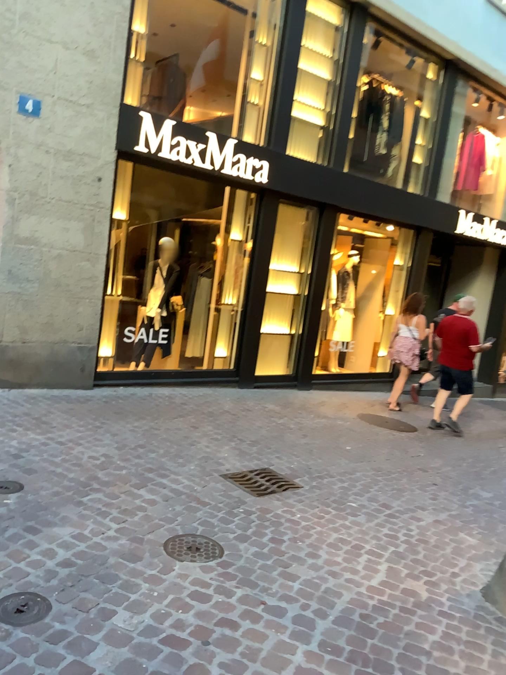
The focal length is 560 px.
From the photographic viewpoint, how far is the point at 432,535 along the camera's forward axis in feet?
11.1

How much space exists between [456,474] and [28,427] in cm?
344

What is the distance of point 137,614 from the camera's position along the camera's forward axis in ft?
7.00

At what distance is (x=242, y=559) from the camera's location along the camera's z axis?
272 centimetres

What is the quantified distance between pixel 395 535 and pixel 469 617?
849 millimetres

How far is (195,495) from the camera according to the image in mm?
3441

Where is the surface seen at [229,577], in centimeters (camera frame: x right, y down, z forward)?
(-10, 111, 252)

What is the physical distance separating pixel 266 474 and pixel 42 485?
5.21ft

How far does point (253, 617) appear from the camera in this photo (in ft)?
7.26

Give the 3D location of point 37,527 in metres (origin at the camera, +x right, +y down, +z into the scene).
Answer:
(-1.03, 0.95, 2.69)

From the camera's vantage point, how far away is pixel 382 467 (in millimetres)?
4629

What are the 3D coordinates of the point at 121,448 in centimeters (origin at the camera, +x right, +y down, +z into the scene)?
(-95, 85, 405)

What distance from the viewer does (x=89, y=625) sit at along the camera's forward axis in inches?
79.8

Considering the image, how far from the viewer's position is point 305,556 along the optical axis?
285cm

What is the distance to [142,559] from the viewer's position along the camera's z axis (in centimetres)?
256
